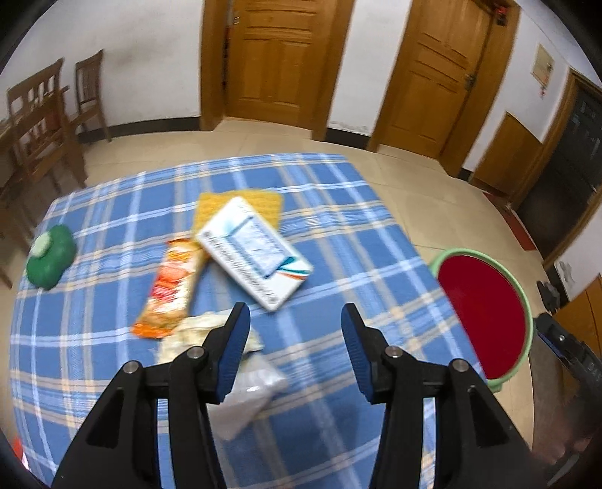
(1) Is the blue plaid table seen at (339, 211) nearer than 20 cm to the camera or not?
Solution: no
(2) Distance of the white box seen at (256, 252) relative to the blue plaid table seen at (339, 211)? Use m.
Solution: 0.148
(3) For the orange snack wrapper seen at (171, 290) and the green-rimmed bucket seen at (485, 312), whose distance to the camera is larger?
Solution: green-rimmed bucket
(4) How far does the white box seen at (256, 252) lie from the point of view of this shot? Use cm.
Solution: 18.3
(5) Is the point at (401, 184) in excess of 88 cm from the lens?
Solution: yes
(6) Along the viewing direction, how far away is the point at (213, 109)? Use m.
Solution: 1.499
